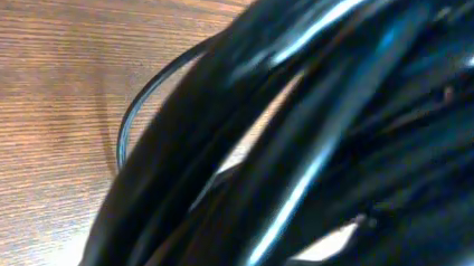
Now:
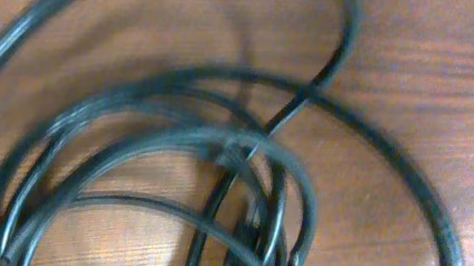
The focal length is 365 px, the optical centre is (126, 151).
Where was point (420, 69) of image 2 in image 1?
out of view
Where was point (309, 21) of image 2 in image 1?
out of view
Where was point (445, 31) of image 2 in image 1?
out of view
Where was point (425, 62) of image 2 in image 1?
out of view
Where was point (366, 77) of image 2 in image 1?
out of view
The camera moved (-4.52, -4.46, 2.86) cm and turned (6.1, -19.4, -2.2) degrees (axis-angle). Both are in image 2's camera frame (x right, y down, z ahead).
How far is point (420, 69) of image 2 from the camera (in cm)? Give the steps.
In image 1: out of view, so can't triangulate
Estimated depth ≈ 19.3 cm
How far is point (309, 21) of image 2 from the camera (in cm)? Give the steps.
In image 1: out of view, so can't triangulate
Estimated depth ≈ 17.9 cm
